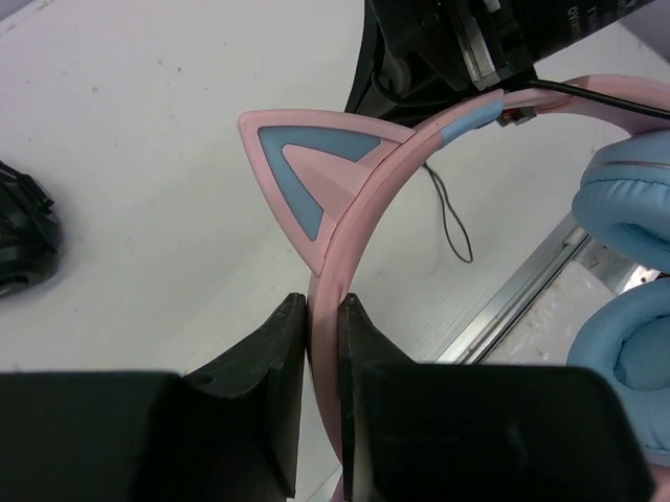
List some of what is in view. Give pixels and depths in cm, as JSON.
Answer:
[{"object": "headband", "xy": [377, 199], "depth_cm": 12.2}]

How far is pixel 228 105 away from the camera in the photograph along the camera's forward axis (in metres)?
0.524

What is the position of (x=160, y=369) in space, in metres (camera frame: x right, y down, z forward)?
(-0.193, 0.124, 0.444)

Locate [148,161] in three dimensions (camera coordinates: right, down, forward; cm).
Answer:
(-23.3, -11.6, 49.8)

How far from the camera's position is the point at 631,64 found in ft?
1.941

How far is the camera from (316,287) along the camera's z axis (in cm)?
12.3

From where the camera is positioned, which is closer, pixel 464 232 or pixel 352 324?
pixel 352 324

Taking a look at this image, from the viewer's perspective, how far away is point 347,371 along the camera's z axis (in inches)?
3.23

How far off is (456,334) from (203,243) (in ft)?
1.035

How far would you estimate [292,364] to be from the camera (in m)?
0.100

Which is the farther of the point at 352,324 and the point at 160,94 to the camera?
the point at 160,94

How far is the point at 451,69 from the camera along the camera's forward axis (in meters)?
0.131

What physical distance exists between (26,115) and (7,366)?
0.989 ft

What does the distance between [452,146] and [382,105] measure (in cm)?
38.6

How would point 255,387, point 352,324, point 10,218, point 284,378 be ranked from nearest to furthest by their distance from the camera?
1. point 255,387
2. point 284,378
3. point 352,324
4. point 10,218

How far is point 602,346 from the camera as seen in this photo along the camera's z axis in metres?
0.176

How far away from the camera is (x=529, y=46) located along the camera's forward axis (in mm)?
130

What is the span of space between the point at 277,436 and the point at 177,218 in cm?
45.3
